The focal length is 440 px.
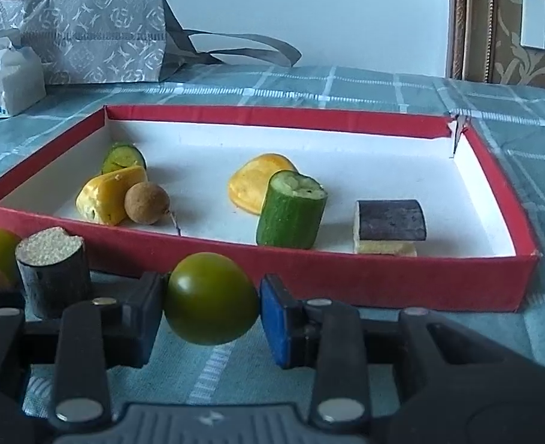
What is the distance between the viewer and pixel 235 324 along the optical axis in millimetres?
138

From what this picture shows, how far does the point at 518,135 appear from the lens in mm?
414

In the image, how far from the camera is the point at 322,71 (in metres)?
0.619

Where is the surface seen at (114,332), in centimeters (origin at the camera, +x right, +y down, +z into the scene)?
(-3.4, 2.5, 9.1)

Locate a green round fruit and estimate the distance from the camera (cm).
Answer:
[211, 299], 13.5 cm

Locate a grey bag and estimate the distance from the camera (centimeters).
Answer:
[100,38], 53.4 centimeters

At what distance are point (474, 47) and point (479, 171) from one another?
465 mm

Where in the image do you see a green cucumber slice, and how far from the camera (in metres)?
[123,157], 0.290 metres

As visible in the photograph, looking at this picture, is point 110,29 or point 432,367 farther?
point 110,29

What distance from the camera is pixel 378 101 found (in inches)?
19.52

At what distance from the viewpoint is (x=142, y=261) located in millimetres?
213

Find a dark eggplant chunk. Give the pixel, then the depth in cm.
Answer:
[51,272], 18.3 cm

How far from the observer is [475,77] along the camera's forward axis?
26.23 inches

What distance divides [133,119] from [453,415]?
0.375 metres

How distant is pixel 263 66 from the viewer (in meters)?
0.628

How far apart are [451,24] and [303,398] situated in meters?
0.657

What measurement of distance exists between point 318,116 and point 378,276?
0.197m

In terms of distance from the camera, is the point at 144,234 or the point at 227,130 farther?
the point at 227,130

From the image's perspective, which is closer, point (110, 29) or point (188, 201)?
point (188, 201)

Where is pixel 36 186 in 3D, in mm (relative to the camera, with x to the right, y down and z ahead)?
(-166, -22, 285)

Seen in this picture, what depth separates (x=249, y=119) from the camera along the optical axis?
36.8cm

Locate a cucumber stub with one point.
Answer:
(291, 211)

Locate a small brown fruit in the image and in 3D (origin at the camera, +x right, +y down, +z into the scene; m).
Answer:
(145, 202), at (-0.074, -0.011, 0.255)
